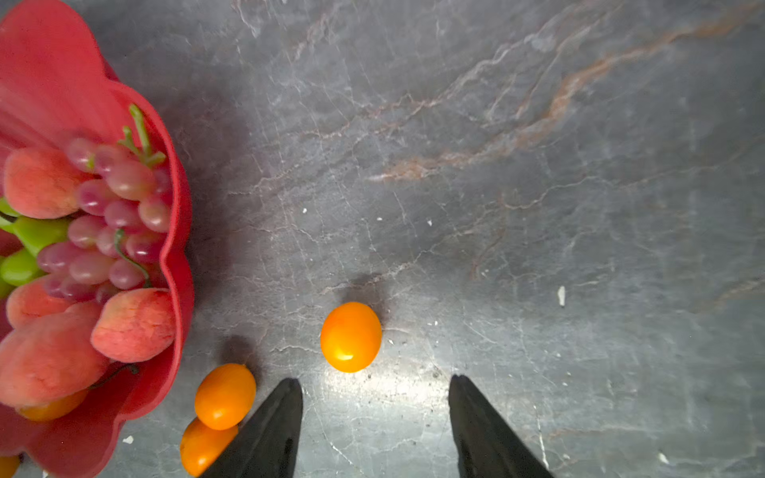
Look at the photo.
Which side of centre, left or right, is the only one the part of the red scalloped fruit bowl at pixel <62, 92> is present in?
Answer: left
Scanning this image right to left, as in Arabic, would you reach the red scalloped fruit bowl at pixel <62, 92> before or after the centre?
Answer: after
